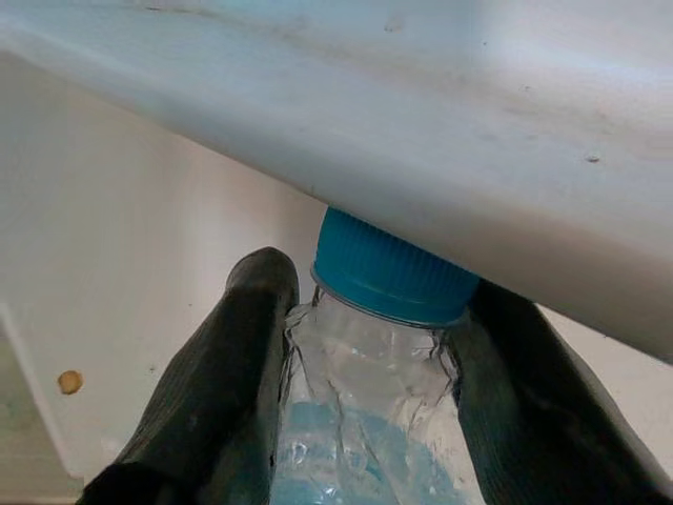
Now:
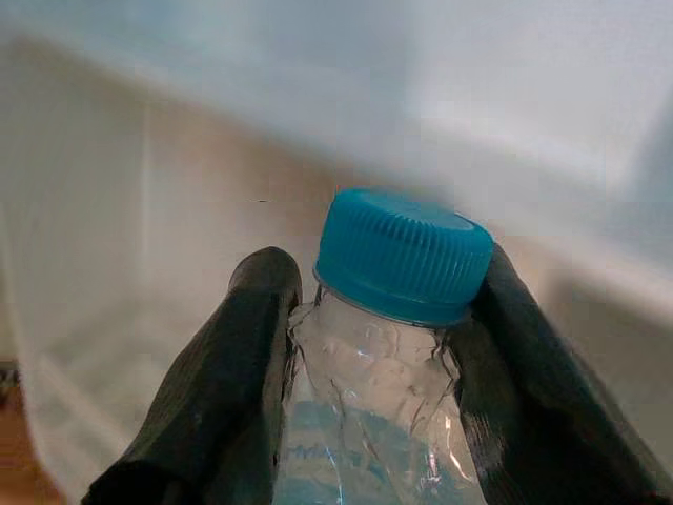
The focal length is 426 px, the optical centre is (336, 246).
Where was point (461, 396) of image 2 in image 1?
on the gripper
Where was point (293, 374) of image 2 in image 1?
moved
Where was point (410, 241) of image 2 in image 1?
moved
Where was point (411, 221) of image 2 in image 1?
moved
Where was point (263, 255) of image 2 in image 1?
on the gripper
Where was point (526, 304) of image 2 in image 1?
on the gripper
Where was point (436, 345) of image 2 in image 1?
moved
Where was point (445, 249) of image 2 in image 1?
moved
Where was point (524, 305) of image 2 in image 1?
on the gripper
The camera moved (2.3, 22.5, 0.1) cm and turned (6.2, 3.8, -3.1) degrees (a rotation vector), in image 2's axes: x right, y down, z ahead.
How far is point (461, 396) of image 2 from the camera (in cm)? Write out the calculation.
Same point in image 1: it moves with the camera, so can't triangulate
Depth by eye: about 8.0 cm
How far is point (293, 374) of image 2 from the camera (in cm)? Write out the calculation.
Same point in image 1: it moved, so can't triangulate
Depth by eye: about 7.9 cm
